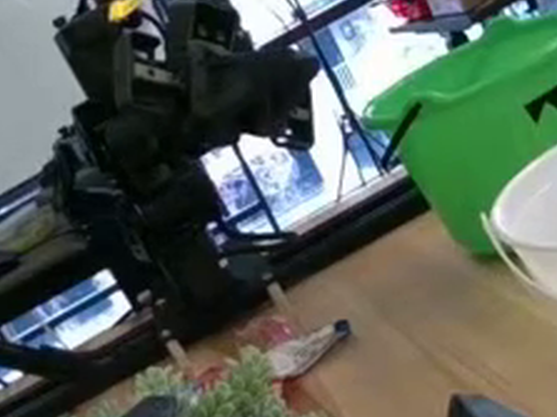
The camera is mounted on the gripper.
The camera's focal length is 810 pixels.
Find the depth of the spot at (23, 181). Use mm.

3296 mm.

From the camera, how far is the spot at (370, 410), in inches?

19.2 in.

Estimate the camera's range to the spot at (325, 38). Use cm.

361.8 cm.

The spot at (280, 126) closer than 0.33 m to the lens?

No.

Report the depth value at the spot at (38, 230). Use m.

1.324 m.

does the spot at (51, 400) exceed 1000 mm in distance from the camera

No.

